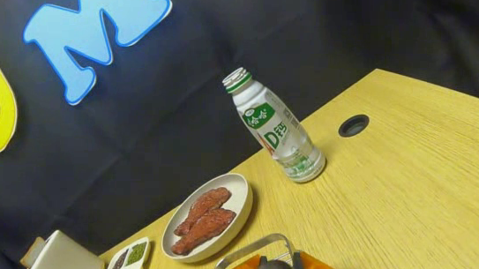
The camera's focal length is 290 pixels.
the shallow beige dish at (208,218) z-depth	448 millimetres
the small bottle at (276,127) z-depth	377 millimetres
the small bottle at (276,127) physical width	63 millimetres
measured distance the small bottle at (276,127) to the shallow beige dish at (208,218)	212 millimetres
